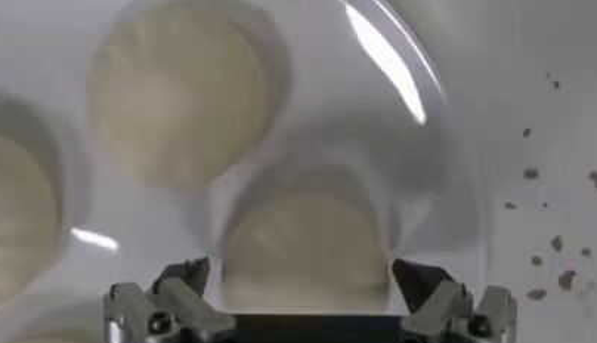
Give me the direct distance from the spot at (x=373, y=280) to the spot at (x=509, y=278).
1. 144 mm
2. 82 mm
2
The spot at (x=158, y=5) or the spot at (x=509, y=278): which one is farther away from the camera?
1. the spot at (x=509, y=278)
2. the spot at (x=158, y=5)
1
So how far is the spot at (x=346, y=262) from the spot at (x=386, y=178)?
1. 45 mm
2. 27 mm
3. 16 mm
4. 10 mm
1
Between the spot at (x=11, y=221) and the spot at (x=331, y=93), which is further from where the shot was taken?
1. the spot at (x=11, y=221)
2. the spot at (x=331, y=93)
2
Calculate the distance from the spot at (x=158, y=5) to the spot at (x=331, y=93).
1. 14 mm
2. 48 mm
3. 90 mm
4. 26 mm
3
